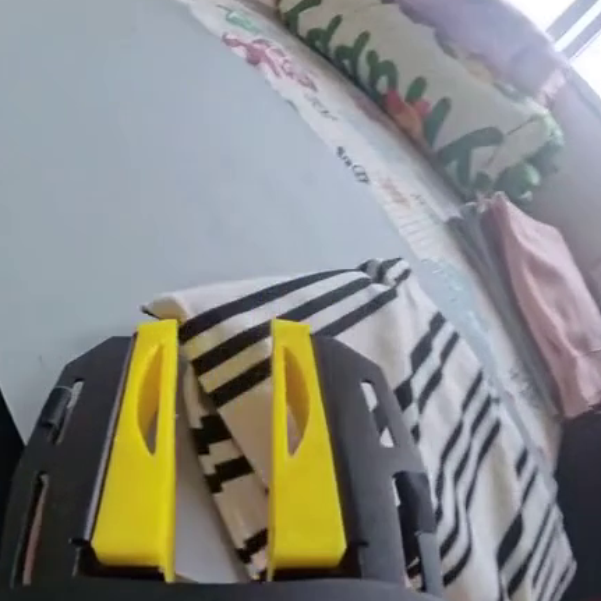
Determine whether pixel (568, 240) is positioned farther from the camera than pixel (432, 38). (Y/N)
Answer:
Y
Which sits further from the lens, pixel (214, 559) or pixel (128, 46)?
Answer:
Pixel (128, 46)
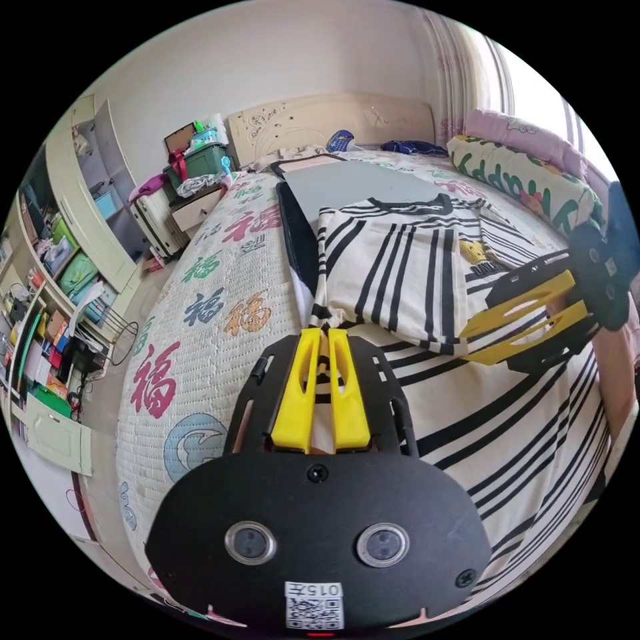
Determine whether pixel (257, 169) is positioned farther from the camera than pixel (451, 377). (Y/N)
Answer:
Y
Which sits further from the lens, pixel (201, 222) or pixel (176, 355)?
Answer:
Pixel (201, 222)
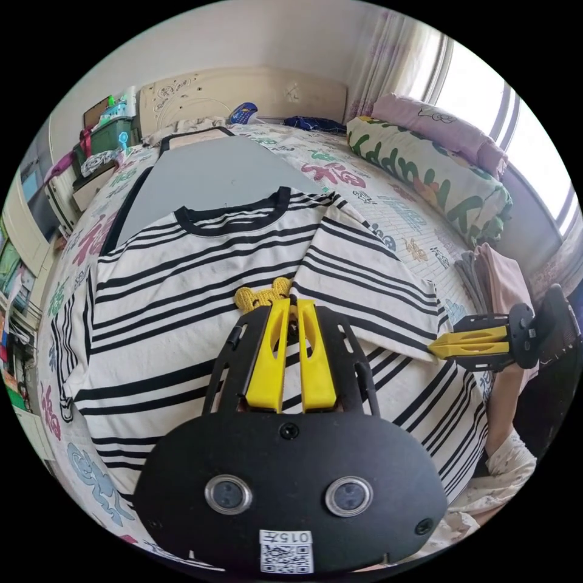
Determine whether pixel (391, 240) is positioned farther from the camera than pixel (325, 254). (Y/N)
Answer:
Y
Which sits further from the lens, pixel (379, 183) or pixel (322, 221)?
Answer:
Pixel (379, 183)
